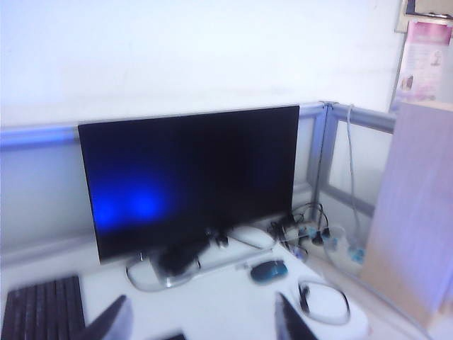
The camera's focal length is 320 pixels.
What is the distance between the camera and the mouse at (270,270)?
0.802 meters
